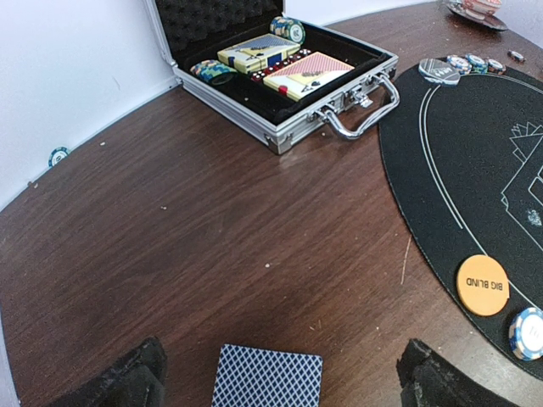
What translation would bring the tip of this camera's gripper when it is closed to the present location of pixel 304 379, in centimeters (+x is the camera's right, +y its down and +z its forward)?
(1.4, 4.5, 5.4)

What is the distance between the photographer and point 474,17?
45.3 centimetres

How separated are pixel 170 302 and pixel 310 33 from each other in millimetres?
390

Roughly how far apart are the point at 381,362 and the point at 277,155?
195 mm

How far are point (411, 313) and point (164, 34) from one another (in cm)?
38.1

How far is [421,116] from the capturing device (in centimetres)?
27.7

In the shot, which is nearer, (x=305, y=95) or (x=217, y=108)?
(x=305, y=95)

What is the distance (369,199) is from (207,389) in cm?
19.0

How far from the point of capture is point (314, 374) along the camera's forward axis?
0.149m

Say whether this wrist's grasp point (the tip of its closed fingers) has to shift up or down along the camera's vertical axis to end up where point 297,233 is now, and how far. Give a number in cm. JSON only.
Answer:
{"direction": "up", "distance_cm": 3.6}

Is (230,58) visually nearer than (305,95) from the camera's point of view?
No

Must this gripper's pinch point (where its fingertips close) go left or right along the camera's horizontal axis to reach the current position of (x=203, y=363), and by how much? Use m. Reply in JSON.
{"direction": "left", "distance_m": 0.053}

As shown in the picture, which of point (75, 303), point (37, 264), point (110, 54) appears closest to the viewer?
point (75, 303)

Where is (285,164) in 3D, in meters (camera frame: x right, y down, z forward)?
(0.006, -0.043, 0.257)

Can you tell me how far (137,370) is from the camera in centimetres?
7.2

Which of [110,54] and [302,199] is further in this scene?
[110,54]

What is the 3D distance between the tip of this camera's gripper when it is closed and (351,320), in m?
0.101

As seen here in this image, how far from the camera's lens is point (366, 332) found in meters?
0.174

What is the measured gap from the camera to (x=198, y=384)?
163 millimetres

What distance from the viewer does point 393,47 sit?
373mm

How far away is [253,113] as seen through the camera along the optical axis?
9.94 inches

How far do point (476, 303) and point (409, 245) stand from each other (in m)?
0.070

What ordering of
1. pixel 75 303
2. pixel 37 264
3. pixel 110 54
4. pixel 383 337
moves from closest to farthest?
pixel 383 337, pixel 75 303, pixel 37 264, pixel 110 54

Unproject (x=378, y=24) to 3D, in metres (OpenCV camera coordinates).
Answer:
(0.186, -0.349, 0.431)

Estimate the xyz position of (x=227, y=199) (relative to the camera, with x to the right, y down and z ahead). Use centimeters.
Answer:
(-4.4, -1.0, 24.2)

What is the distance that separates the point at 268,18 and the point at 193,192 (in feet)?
1.011

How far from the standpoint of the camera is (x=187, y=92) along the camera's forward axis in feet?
1.121
